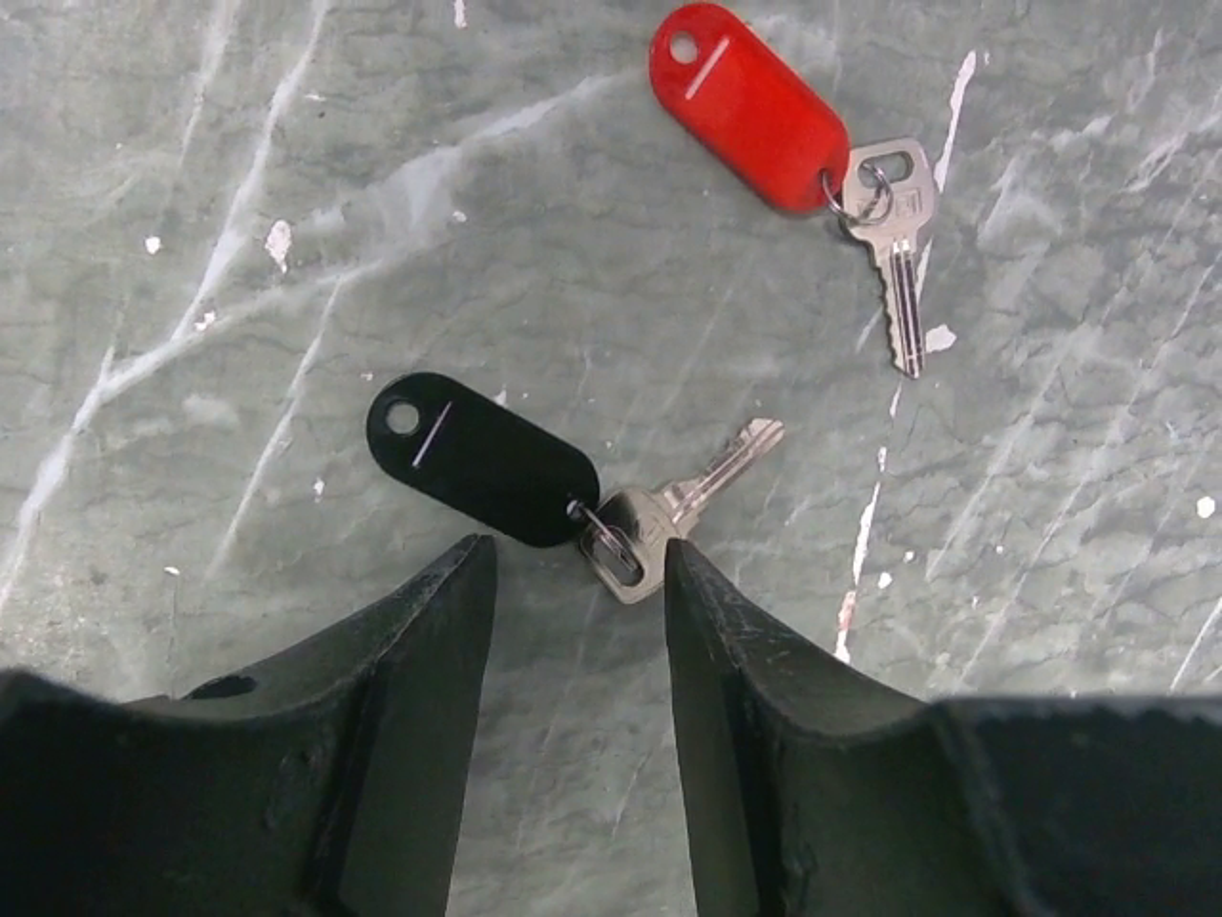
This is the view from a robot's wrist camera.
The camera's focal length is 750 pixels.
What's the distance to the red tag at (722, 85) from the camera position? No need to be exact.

~15 centimeters

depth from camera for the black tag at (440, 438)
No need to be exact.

~15 centimeters

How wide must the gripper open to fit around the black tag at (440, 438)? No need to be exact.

~2 centimeters

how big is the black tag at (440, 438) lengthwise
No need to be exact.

~4 centimeters

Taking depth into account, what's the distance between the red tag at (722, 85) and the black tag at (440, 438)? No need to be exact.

~9 centimeters

